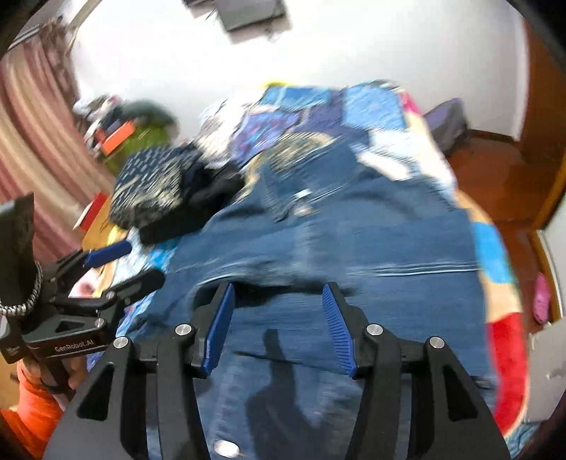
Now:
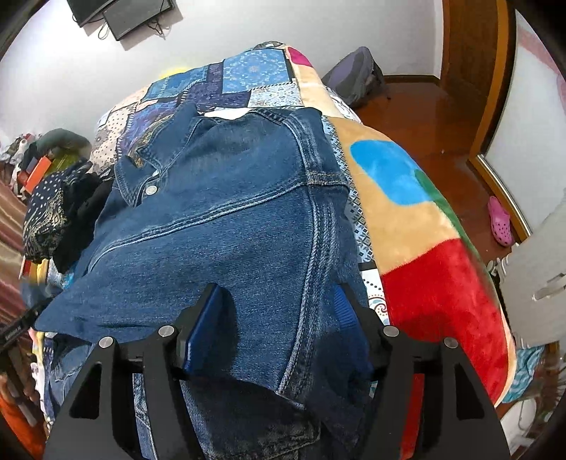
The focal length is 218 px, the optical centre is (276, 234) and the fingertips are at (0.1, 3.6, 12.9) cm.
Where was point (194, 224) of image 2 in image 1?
[388, 274]
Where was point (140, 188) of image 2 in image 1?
[291, 203]
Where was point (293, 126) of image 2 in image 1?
[463, 214]
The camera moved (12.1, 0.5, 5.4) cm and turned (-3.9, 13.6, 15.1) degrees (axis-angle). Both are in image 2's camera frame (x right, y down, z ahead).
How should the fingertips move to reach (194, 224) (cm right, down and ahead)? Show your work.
Match in image 1: (388, 274)
Lens distortion: too large to triangulate
Estimated depth ≈ 14.4 cm
Right of the camera ≈ -5.7 cm
Down from the camera ≈ -0.6 cm
Offset = (right, down, depth) - fingertips = (-5.7, -0.6, 14.4) - (0.1, 3.6, 12.9) = (-5.8, -4.2, 1.5) cm
Between the fingers? no
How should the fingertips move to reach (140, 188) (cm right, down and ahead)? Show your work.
Match in image 1: (291, 203)
Lens distortion: too large to triangulate
Estimated depth ≈ 25.7 cm
Right of the camera ≈ -19.0 cm
Down from the camera ≈ -6.4 cm
Offset = (right, down, depth) - fingertips = (-19.0, -6.4, 25.7) - (0.1, 3.6, 12.9) = (-19.1, -10.0, 12.8) cm
Between the fingers? no
